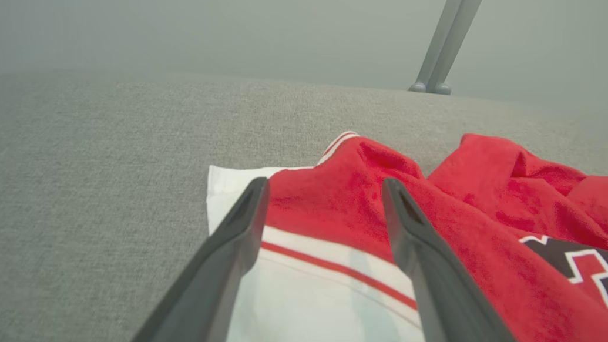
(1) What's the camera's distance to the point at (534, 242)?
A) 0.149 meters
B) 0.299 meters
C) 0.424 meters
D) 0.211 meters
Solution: A) 0.149 meters
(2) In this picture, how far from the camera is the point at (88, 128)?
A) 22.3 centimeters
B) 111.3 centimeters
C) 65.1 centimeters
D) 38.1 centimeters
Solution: A) 22.3 centimeters
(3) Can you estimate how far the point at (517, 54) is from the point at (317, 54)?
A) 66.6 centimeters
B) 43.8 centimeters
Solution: B) 43.8 centimeters
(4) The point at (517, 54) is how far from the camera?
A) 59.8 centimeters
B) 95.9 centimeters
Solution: A) 59.8 centimeters
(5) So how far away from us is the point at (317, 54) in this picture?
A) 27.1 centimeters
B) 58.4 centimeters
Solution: B) 58.4 centimeters
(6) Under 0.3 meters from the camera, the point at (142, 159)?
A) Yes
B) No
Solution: A) Yes
